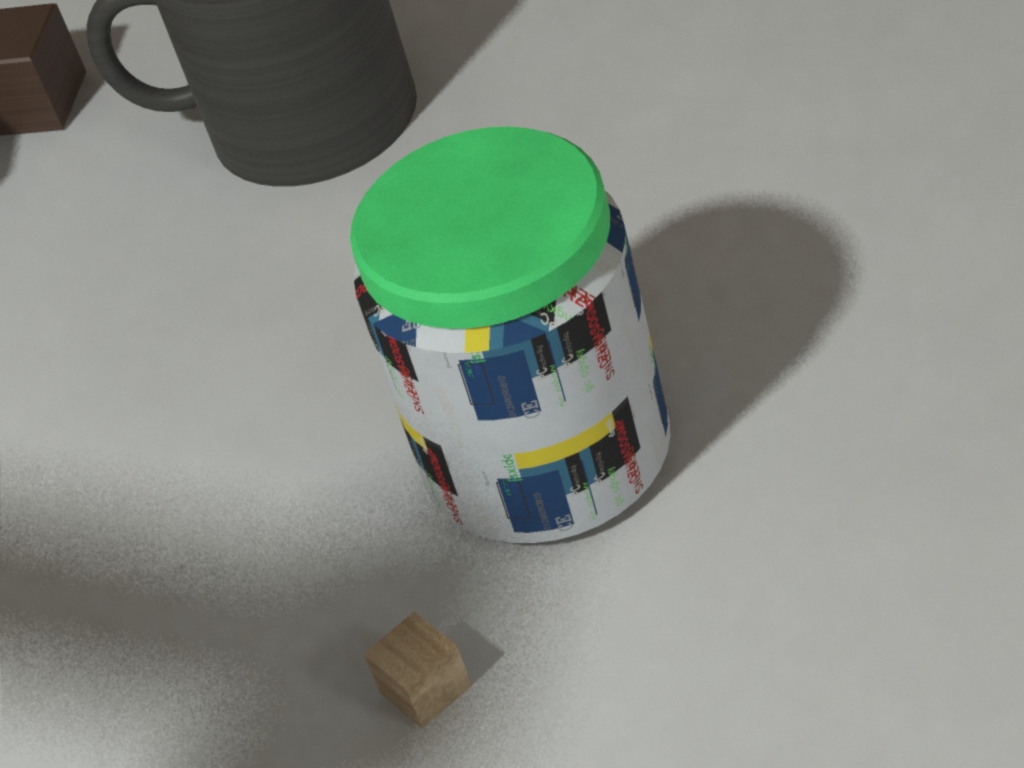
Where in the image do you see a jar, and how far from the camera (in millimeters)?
[511,333], 653 millimeters

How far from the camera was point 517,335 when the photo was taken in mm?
653

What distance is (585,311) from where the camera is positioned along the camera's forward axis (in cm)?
65.9

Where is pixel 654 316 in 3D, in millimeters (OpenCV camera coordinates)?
(53, -25, 791)

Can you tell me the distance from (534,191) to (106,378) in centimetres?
23.7

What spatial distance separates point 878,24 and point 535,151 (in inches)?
10.12

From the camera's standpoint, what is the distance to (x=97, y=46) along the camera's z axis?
2.905ft

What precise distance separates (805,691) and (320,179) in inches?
13.20

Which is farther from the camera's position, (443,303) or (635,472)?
(635,472)

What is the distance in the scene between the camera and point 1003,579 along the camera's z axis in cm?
67.6

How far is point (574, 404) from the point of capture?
67.9cm

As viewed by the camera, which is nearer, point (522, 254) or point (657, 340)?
point (522, 254)

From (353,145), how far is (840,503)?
0.920 ft

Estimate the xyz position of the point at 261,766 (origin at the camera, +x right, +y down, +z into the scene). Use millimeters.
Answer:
(-80, 123, 686)

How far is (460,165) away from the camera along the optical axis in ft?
2.254

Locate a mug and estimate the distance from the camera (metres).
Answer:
(277, 81), 0.851 metres

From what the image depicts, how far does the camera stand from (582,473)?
69.9 cm

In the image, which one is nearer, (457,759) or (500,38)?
(457,759)

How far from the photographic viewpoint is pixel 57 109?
946 mm
